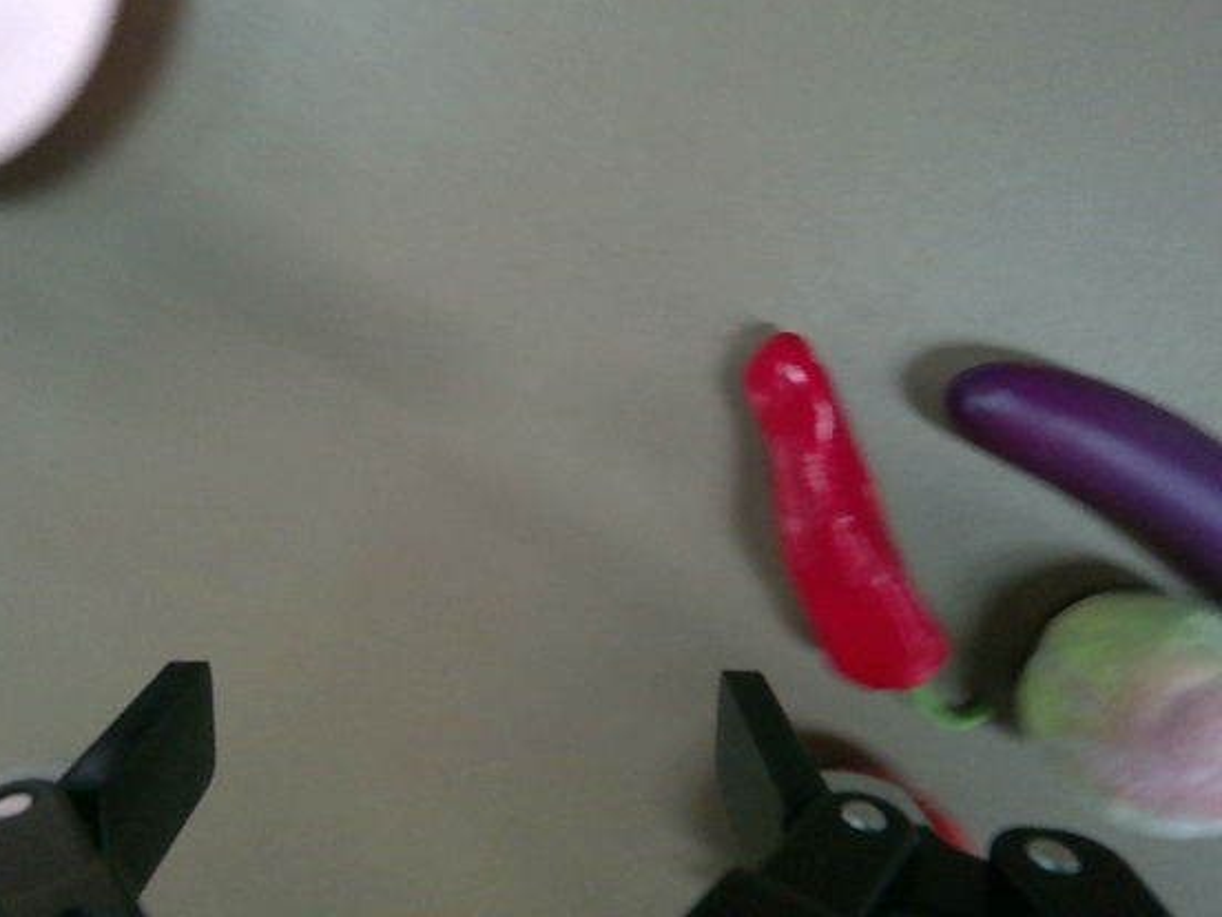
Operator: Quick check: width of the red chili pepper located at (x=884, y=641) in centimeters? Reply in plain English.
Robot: Maybe 3.6cm.
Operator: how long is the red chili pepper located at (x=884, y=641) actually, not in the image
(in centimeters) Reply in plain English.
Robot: It's about 12.9cm long.
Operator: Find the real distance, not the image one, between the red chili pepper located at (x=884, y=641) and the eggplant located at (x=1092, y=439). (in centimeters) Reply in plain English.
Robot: I'd say 9.5cm.
